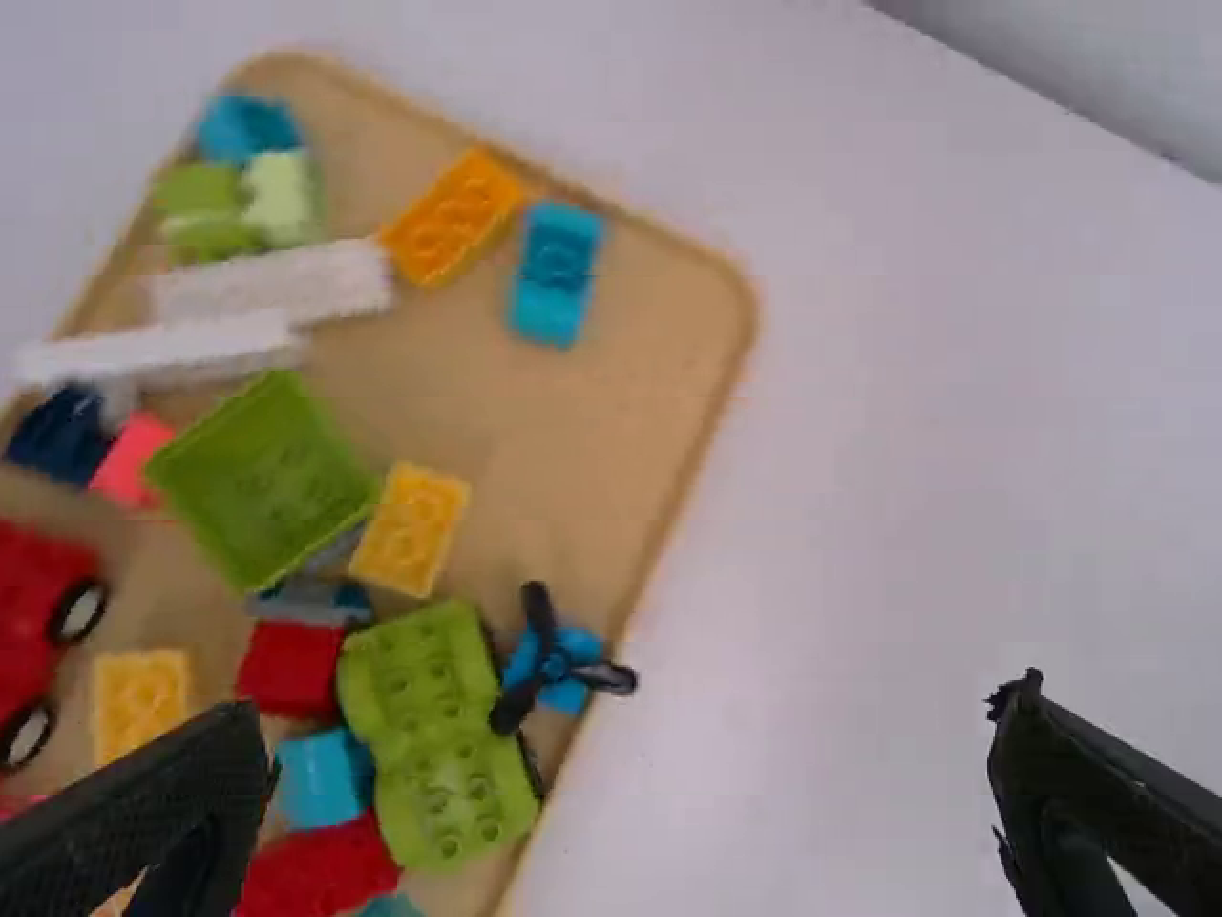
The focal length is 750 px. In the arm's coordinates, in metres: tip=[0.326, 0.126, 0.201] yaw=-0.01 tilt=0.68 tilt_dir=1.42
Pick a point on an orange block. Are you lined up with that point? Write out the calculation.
Orange block: at (453, 216)
Where the gripper would land if lowered straight down: (571, 666)
Gap right in the image: about -0.053 m
Gap up in the image: about 0.190 m
Image right, in the arm's axes = (cos(yaw), sin(yaw)) = (cos(-0.01), sin(-0.01)) = (1.000, -0.010)
Image up, in the arm's axes = (-sin(yaw), cos(yaw)) = (0.010, 1.000)
Move = gap right * image right + gap up * image up = -0.053 * (1.000, -0.010) + 0.190 * (0.010, 1.000) = (-0.051, 0.191) m
Goal = tip + move = (0.326, 0.126) + (-0.051, 0.191) = (0.275, 0.317) m
Distance to move = sqrt((-0.051)^2 + 0.191^2) = 0.198 m
Lined up (within 0.02 m)? 0.198 >= 0.02, so no
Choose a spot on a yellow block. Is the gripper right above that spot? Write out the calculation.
Yellow block: at (411, 530)
Where the gripper would land if lowered straight down: (571, 666)
Gap right in the image: about -0.065 m
Gap up in the image: about 0.053 m
Image right, in the arm's axes = (cos(yaw), sin(yaw)) = (cos(-0.01), sin(-0.01)) = (1.000, -0.010)
Image up, in the arm's axes = (-sin(yaw), cos(yaw)) = (0.010, 1.000)
Move = gap right * image right + gap up * image up = -0.065 * (1.000, -0.010) + 0.053 * (0.010, 1.000) = (-0.064, 0.054) m
Goal = tip + move = (0.326, 0.126) + (-0.064, 0.054) = (0.262, 0.180) m
Distance to move = sqrt((-0.064)^2 + 0.054^2) = 0.084 m
Lined up (within 0.02 m)? 0.084 >= 0.02, so no
